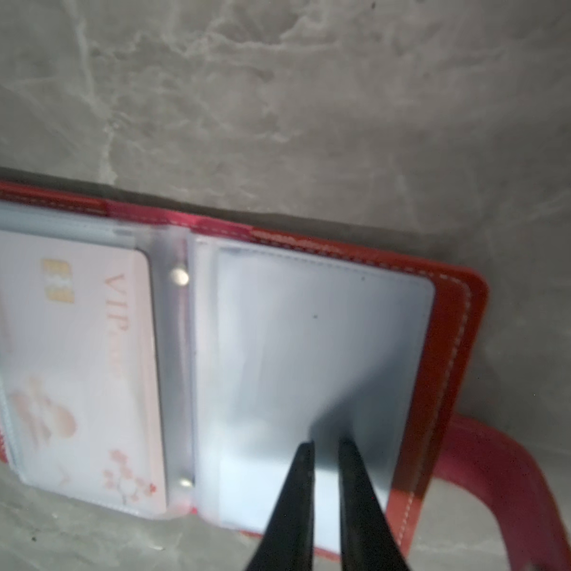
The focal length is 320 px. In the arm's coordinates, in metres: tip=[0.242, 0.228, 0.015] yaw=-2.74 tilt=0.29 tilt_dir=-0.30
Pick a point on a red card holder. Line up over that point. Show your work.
Red card holder: pixel (457, 286)
Going straight down, the gripper lands at: (323, 440)
Offset right in the image ≈ 0.033 m
Offset up in the image ≈ 0.051 m
Image right, in the arm's axes = (cos(yaw), sin(yaw)) = (cos(-2.74), sin(-2.74)) = (-0.920, -0.391)
Image up, in the arm's axes = (-sin(yaw), cos(yaw)) = (0.391, -0.920)
Move = offset right * image right + offset up * image up = 0.033 * (-0.920, -0.391) + 0.051 * (0.391, -0.920) = (-0.010, -0.060) m
Goal = tip + move = (0.242, 0.228) + (-0.010, -0.060) = (0.232, 0.168) m
Length of the move = sqrt((-0.010)^2 + (-0.060)^2) = 0.061 m
Already lined up (within 0.02 m)? 0.061 >= 0.02, so no
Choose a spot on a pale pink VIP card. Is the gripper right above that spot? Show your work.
Pale pink VIP card: pixel (70, 353)
Going straight down, the gripper lands at: (323, 440)
Offset right in the image ≈ -0.074 m
Offset up in the image ≈ 0.027 m
Image right, in the arm's axes = (cos(yaw), sin(yaw)) = (cos(-2.74), sin(-2.74)) = (-0.920, -0.391)
Image up, in the arm's axes = (-sin(yaw), cos(yaw)) = (0.391, -0.920)
Move = offset right * image right + offset up * image up = -0.074 * (-0.920, -0.391) + 0.027 * (0.391, -0.920) = (0.079, 0.004) m
Goal = tip + move = (0.242, 0.228) + (0.079, 0.004) = (0.321, 0.232) m
Length of the move = sqrt(0.079^2 + 0.004^2) = 0.079 m
Lined up (within 0.02 m)? 0.079 >= 0.02, so no
